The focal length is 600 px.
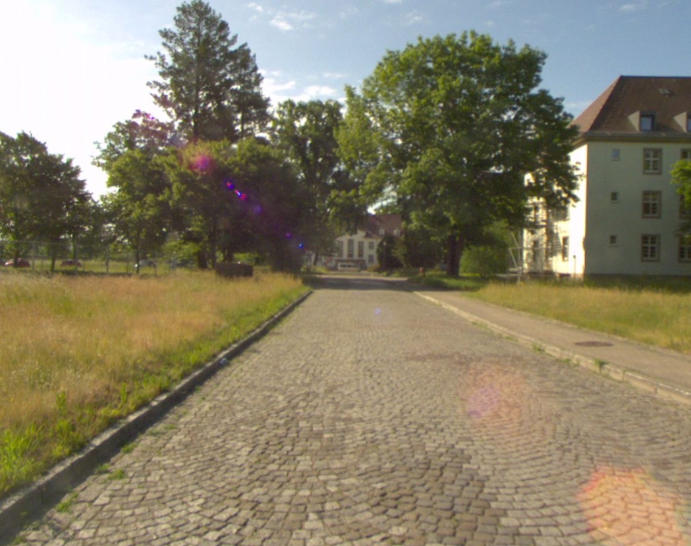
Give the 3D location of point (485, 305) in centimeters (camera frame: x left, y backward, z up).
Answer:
(-547, -2377, -129)

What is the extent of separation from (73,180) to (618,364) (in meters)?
45.2

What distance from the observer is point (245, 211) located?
177ft

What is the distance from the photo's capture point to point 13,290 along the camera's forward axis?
1145 centimetres

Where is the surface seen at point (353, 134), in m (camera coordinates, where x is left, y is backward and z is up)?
(-0.51, -42.09, 9.74)

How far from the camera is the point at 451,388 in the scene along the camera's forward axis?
811cm

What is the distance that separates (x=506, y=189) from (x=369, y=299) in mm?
20393

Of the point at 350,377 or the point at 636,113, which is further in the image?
the point at 636,113

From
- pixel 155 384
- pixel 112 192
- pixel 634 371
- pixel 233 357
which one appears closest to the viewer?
pixel 155 384

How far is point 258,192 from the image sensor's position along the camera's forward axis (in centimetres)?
4432

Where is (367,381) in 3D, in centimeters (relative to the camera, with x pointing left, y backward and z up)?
(-31, -852, -153)

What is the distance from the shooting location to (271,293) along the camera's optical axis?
23056 mm

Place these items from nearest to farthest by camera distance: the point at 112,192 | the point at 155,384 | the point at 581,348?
1. the point at 155,384
2. the point at 581,348
3. the point at 112,192

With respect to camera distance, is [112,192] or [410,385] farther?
[112,192]

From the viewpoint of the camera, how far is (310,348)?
479 inches

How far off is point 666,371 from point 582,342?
3415 mm

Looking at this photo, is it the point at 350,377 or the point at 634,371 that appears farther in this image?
the point at 634,371

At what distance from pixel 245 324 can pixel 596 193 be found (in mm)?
41611

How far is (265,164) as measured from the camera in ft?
152

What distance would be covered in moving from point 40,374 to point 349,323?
11199mm

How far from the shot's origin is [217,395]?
26.0 ft

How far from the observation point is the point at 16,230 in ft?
154

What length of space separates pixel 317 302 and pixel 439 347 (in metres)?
13.9
